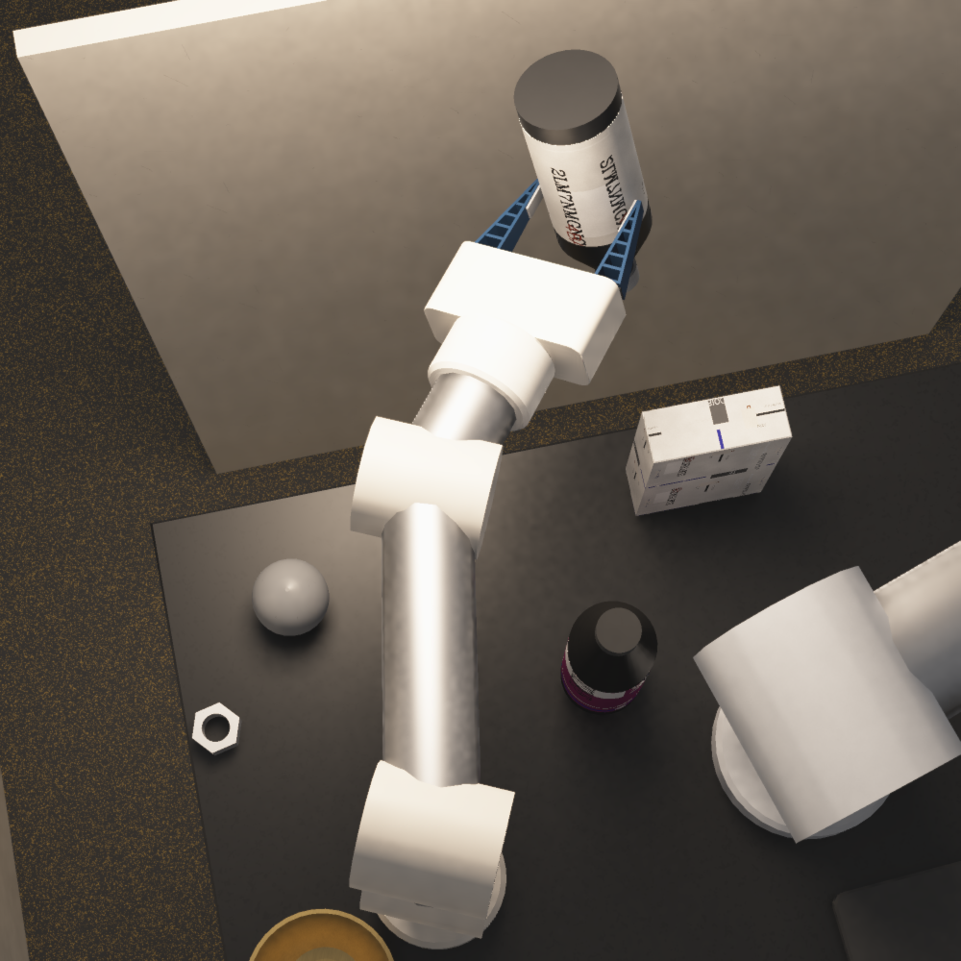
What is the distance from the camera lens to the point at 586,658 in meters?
1.383

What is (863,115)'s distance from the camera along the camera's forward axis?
5.961ft

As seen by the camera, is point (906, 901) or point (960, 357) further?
point (960, 357)

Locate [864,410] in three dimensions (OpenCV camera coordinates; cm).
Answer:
(29.5, -5.3, 157.9)

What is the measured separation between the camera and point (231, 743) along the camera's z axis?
1496 millimetres

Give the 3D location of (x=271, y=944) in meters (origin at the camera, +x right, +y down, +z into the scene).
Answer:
(-0.147, 0.327, 1.449)

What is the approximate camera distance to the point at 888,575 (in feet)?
5.076

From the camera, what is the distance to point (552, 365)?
52.11 inches

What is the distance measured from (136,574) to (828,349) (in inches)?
34.91

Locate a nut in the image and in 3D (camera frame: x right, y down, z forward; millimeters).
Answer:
(210, 714), at (-197, 171, 1502)

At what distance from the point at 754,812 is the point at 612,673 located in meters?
0.177

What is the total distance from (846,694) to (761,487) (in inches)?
19.93

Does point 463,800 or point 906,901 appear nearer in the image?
point 463,800

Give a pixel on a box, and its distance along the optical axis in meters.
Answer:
(706, 450), 1.406 meters

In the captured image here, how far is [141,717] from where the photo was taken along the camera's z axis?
243.1 cm

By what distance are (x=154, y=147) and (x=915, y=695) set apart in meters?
0.793

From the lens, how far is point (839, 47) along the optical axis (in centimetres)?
166.5

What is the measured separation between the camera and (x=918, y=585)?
1.107 m

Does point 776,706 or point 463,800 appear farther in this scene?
point 463,800
